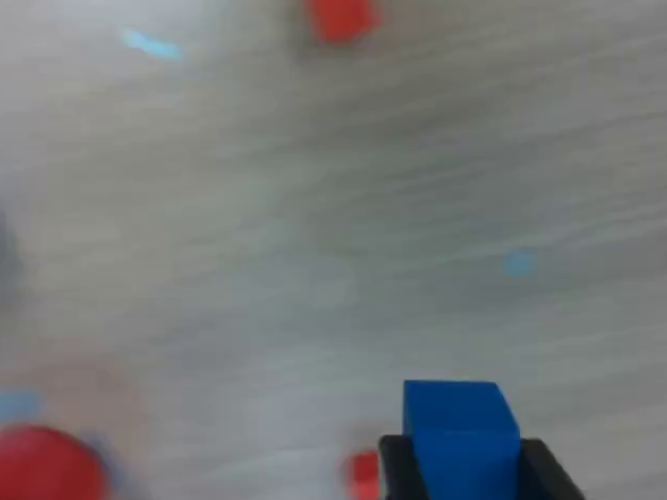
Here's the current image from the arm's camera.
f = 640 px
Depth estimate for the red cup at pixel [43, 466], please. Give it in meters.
0.357 m
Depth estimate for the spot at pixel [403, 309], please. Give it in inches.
14.1 in
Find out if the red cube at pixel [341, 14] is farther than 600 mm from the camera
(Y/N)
N
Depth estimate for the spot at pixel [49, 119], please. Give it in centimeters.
32.0 cm
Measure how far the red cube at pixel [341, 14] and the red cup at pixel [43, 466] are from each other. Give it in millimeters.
284 mm
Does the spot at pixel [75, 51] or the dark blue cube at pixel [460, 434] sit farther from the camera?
The spot at pixel [75, 51]
